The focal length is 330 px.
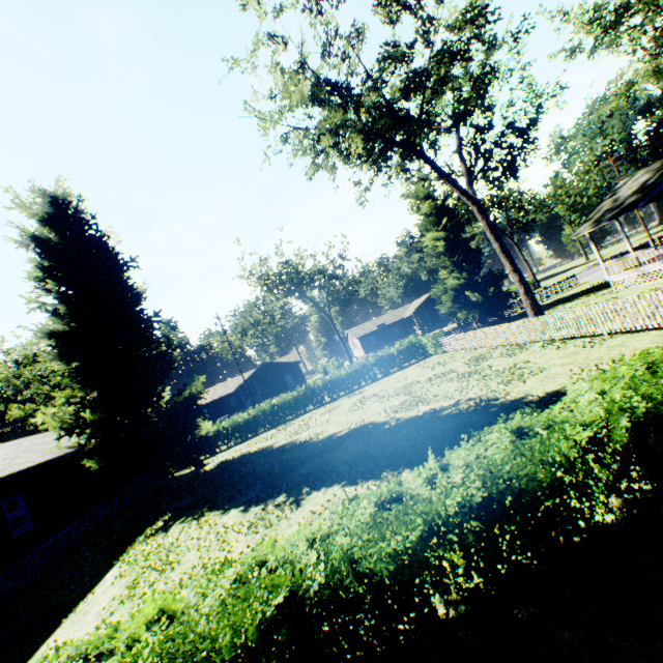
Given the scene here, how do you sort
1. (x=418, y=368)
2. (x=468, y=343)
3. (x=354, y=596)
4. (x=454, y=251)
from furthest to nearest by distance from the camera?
(x=454, y=251) > (x=418, y=368) > (x=468, y=343) > (x=354, y=596)

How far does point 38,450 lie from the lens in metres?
17.6

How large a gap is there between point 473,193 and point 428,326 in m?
42.8

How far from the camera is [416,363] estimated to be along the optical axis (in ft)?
95.0

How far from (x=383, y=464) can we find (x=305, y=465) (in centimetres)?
453

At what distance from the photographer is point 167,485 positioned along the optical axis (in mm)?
19375

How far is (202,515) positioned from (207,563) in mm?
4567

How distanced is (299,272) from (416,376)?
95.8 ft

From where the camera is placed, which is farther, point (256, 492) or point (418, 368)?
point (418, 368)

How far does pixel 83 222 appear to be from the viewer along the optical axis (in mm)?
20219

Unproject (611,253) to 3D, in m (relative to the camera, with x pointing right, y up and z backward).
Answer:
(51.70, 14.43, -61.16)

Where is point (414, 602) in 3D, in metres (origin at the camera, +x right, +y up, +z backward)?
(0.92, -2.98, -3.65)

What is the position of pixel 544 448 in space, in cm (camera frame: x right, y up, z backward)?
(272, -149, -423)

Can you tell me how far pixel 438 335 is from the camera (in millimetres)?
27969

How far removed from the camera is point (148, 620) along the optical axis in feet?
13.4

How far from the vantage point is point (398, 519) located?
156 inches

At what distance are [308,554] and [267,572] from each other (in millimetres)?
540

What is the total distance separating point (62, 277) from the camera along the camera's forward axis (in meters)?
19.2

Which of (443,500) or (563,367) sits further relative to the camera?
(563,367)

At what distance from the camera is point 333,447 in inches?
571

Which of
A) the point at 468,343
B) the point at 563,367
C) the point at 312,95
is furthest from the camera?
the point at 468,343

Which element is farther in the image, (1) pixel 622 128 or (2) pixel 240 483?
(1) pixel 622 128

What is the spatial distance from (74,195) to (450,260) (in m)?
29.2
